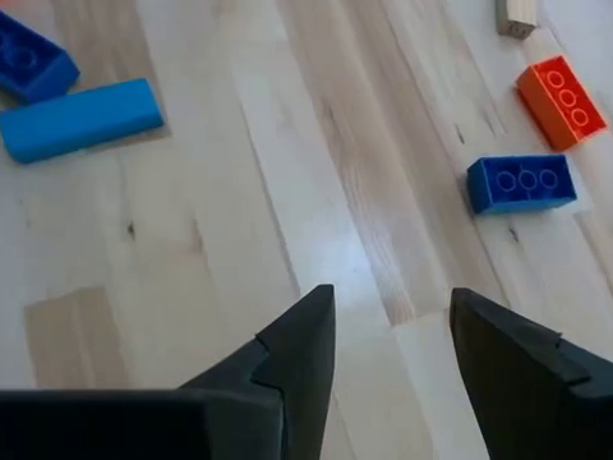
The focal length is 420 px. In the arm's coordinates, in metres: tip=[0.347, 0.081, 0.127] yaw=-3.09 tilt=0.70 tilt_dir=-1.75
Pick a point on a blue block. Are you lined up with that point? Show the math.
Blue block: at (79, 120)
Spot straight below the gripper: (330, 338)
Gap right in the image ≈ -0.141 m
Gap up in the image ≈ 0.106 m
Image right, in the arm's axes = (cos(yaw), sin(yaw)) = (cos(-3.09), sin(-3.09)) = (-0.999, -0.052)
Image up, in the arm's axes = (-sin(yaw), cos(yaw)) = (0.052, -0.999)
Move = gap right · image right + gap up · image up = -0.141 · (-0.999, -0.052) + 0.106 · (0.052, -0.999) = (0.146, -0.099) m
Target = tip + move = (0.347, 0.081) + (0.146, -0.099) = (0.493, -0.018) m
Distance to move = √(0.146² + (-0.099)²) = 0.176 m
Lined up (within 0.02 m)? 0.176 ≥ 0.02, so no
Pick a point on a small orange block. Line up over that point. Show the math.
Small orange block: at (568, 116)
Spot straight below the gripper: (330, 338)
Gap right in the image ≈ 0.159 m
Gap up in the image ≈ 0.151 m
Image right, in the arm's axes = (cos(yaw), sin(yaw)) = (cos(-3.09), sin(-3.09)) = (-0.999, -0.052)
Image up, in the arm's axes = (-sin(yaw), cos(yaw)) = (0.052, -0.999)
Move = gap right · image right + gap up · image up = 0.159 · (-0.999, -0.052) + 0.151 · (0.052, -0.999) = (-0.151, -0.159) m
Target = tip + move = (0.347, 0.081) + (-0.151, -0.159) = (0.196, -0.078) m
Distance to move = √((-0.151)² + (-0.159)²) = 0.219 m
Lined up to begin with (within 0.02 m)? 0.219 ≥ 0.02, so no
